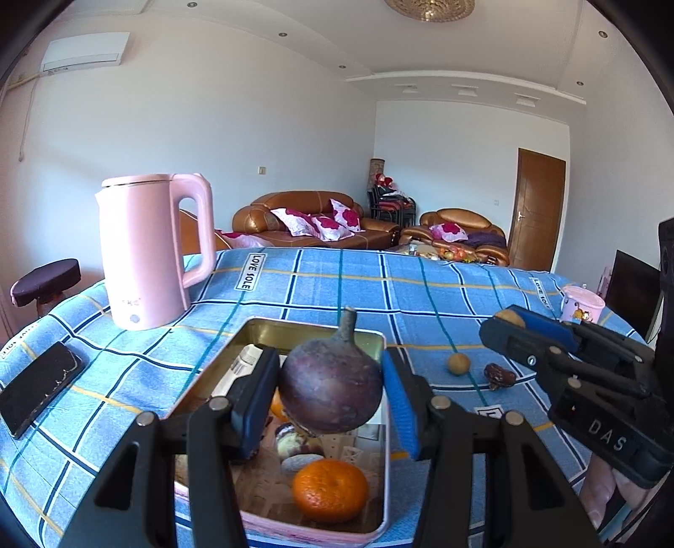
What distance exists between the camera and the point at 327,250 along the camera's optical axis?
1.631 feet

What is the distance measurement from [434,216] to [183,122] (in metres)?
3.50

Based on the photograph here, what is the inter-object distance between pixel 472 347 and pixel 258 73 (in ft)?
10.27

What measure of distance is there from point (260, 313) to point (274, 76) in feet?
10.26

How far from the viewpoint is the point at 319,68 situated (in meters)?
2.61

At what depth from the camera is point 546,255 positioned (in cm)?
302.3

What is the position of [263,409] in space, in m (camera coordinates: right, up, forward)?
(-0.025, -0.045, 0.086)

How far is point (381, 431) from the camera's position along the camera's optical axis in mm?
192

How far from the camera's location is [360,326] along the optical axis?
1.141 feet

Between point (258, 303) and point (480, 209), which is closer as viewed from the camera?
point (258, 303)

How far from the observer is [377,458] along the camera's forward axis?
0.546ft

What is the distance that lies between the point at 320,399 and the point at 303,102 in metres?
3.53

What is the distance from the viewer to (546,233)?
293.9cm

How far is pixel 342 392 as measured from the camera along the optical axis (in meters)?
0.10

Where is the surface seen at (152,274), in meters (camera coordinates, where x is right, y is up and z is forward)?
(-0.243, 0.019, 0.292)

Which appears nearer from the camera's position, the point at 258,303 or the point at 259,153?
the point at 258,303

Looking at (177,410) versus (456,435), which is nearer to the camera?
(456,435)

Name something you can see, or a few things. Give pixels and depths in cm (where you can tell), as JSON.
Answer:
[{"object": "dark purple mangosteen", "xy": [331, 390], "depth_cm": 9.7}, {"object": "small brown fruit", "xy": [458, 363], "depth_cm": 25.7}, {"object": "open metal tin", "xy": [314, 331], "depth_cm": 26.9}, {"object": "pink kettle", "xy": [148, 251], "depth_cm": 28.1}, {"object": "black phone", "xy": [36, 390]}, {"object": "dark date", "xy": [499, 375], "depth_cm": 22.6}]
